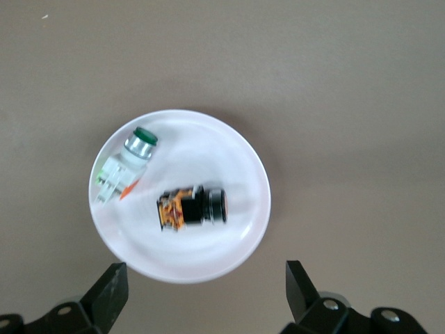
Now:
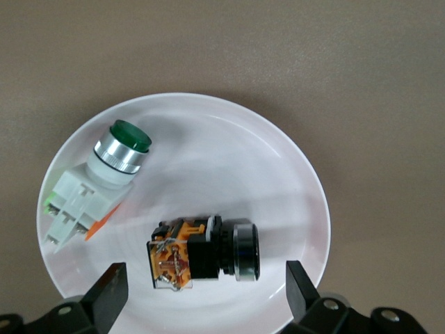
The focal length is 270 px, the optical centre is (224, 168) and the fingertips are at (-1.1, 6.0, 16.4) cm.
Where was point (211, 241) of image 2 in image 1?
[195, 199]
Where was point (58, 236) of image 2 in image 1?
[104, 196]
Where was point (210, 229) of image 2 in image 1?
[195, 191]
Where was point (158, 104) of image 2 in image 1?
[161, 116]
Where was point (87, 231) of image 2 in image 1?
[121, 193]
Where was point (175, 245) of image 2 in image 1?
[174, 202]
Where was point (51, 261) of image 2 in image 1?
[97, 216]
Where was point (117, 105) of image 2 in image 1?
[137, 118]
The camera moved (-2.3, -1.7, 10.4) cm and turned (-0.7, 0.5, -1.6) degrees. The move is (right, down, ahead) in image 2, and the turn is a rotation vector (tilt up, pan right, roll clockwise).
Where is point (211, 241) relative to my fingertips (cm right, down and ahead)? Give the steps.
In image 1: (195, 199)
Lens distortion: small
Without the rotation = (195, 199) rotated by (0.7, -0.5, 1.6) degrees = (192, 195)
Disparity in y = 195 - 241 = -46 px
Pixels from centre = 195 - 168 = 27 px
Depth = (focal length * move down - pixels from centre * move ahead) / disparity = (270 * (-1.7) - 27 * 10.4) / (-46) = (-459 - 280.8) / (-46) = -739.8 / (-46) = 16.1 cm
Right of the camera = (x - centre x) * depth / focal length = (211 - 224) * 16.1 / 270 = -0.8 cm
Down from the camera = (y - centre y) * depth / focal length = (241 - 168) * 16.1 / 270 = 4.4 cm
Offset = (right, down, depth) - fingertips = (-0.8, 4.4, 16.1) - (-1.1, 6.0, 16.4) = (0.3, -1.6, -0.3) cm
Between the fingers? maybe
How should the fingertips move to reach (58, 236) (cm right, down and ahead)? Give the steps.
In image 1: (104, 196)
Lens distortion: small
Without the rotation = (104, 196) rotated by (0.7, -0.5, 1.6) degrees = (101, 189)
Disparity in y = 189 - 236 = -47 px
Pixels from centre = 189 - 168 = 21 px
Depth = (focal length * move down - pixels from centre * move ahead) / disparity = (270 * (-1.7) - 21 * 10.4) / (-47) = (-459 - 218.4) / (-47) = -677.4 / (-47) = 14.4 cm
Right of the camera = (x - centre x) * depth / focal length = (58 - 224) * 14.4 / 270 = -8.9 cm
Down from the camera = (y - centre y) * depth / focal length = (236 - 168) * 14.4 / 270 = 3.6 cm
Offset = (right, down, depth) - fingertips = (-8.9, 3.6, 14.4) - (-1.1, 6.0, 16.4) = (-7.8, -2.4, -2.0) cm
Between the fingers? no
